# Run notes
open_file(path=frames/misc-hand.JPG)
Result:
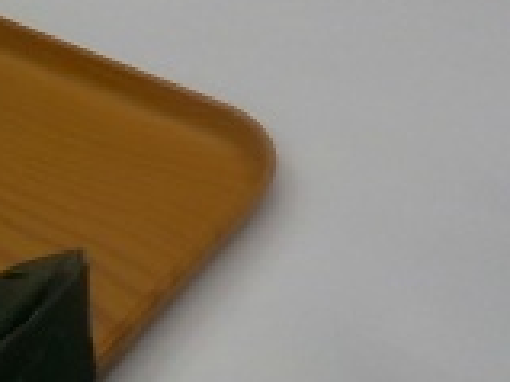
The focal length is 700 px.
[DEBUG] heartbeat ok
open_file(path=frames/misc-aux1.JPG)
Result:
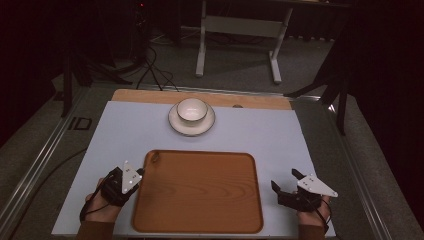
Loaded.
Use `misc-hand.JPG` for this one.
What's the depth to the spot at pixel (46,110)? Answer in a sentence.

From where the picture was taken, the spot at pixel (46,110) is about 0.258 m away.

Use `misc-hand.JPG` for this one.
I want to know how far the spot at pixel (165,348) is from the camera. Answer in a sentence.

The photo places the spot at pixel (165,348) at a depth of 0.183 m.

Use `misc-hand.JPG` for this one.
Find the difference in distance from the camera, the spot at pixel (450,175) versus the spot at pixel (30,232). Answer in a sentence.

The distance from the camera to the spot at pixel (450,175) minus the distance to the spot at pixel (30,232) comes out to 0.040 m.

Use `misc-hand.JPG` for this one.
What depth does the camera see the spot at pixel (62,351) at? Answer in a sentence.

The range from the camera to the spot at pixel (62,351) is 0.082 m.

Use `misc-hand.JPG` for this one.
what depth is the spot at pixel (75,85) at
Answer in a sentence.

The distance between the lens and the spot at pixel (75,85) is 0.270 m.

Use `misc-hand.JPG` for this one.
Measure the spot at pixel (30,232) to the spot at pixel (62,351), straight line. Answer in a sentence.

Going straight from the spot at pixel (30,232) to the spot at pixel (62,351) covers 0.135 m.

